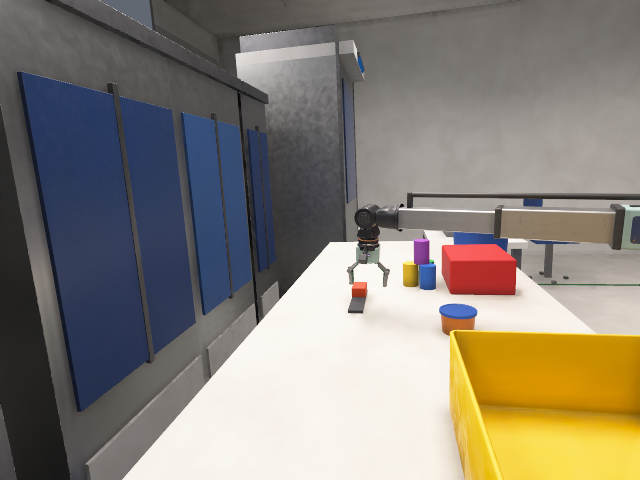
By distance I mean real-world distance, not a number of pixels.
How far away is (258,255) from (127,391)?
1461 mm

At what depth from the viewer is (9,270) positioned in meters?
1.102

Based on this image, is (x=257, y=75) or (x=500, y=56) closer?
(x=257, y=75)

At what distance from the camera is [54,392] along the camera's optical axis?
3.786ft

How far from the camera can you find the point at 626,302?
137.88 inches

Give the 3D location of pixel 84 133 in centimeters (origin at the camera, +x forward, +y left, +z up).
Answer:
(125.6, 76.4, 34.6)

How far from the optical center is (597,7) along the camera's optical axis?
4.753 m

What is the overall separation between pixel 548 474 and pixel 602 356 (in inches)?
9.32

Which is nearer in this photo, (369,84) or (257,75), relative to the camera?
(257,75)

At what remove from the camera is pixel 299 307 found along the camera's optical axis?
52.96 inches

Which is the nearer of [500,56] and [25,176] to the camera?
[25,176]

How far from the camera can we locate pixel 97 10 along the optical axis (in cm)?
130.4

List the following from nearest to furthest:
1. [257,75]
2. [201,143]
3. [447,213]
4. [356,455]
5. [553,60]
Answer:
1. [356,455]
2. [447,213]
3. [201,143]
4. [257,75]
5. [553,60]

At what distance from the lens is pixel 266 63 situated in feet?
10.933

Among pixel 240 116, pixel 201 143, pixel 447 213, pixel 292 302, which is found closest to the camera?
pixel 447 213

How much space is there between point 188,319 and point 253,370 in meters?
1.045

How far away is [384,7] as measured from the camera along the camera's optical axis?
489.7cm

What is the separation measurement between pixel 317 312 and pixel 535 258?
4.898m

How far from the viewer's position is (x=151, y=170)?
1.597 m

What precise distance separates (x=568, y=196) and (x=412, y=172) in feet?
15.527

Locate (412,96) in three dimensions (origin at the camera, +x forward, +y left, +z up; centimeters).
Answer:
(533.9, -127.5, 197.9)

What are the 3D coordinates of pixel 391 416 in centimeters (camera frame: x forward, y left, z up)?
(73.2, -13.5, -33.4)

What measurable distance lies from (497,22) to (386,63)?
57.49 inches
